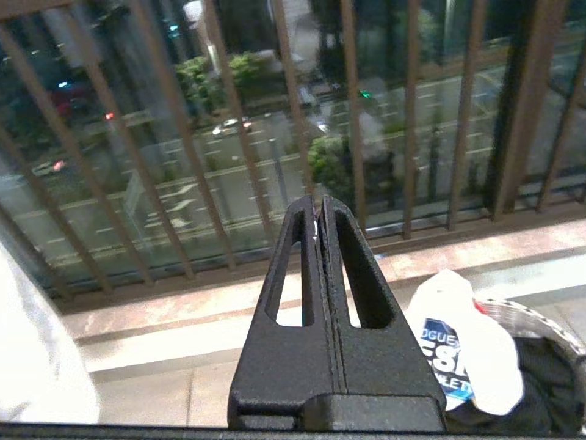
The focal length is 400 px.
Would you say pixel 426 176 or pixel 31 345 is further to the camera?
pixel 426 176

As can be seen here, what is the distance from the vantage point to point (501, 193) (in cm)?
107.7

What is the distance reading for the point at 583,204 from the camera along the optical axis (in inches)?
45.26

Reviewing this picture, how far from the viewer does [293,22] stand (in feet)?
2.653

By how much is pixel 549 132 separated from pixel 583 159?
0.543 feet

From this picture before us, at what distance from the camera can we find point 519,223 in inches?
44.26

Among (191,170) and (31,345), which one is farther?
(191,170)

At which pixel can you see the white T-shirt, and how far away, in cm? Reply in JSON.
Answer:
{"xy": [471, 355], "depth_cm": 76.3}

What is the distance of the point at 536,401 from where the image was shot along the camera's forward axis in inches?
29.58

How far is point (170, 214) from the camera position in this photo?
108.1 cm

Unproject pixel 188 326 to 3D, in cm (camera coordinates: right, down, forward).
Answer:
(-30.7, 31.2, 115.4)

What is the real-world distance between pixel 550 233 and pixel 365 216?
0.519 meters

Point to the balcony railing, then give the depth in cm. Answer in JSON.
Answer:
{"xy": [231, 123], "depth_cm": 93.1}

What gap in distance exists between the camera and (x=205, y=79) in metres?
0.860

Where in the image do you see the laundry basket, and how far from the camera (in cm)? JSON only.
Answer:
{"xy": [561, 341], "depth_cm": 80.0}

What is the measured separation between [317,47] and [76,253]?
2.862 ft

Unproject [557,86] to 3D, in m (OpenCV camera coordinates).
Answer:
(0.615, -0.310, 0.940)

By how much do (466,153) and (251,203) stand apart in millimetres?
572

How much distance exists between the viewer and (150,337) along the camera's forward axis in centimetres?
122.9
